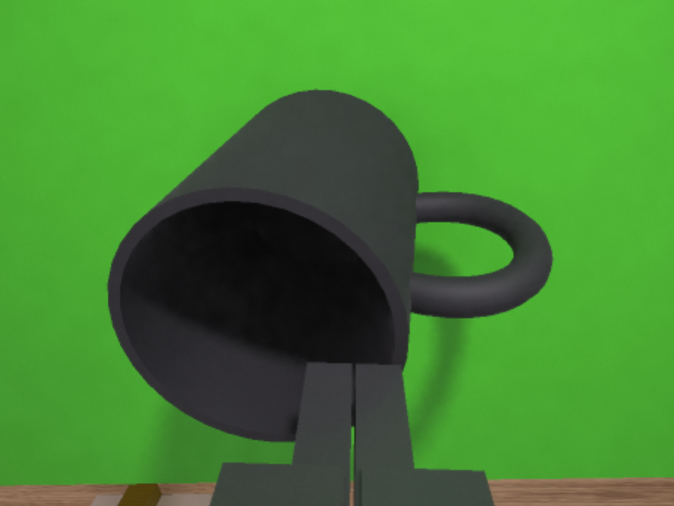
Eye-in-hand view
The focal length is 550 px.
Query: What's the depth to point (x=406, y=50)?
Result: Looks like 17.6 cm.
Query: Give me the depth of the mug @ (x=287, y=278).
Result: Around 20.4 cm.
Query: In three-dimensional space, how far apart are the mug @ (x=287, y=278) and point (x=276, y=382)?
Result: Roughly 5.3 cm in a straight line.
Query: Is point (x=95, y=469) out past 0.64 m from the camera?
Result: No
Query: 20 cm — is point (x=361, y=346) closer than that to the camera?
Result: Yes
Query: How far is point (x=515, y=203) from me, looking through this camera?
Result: It's 19.6 cm away.
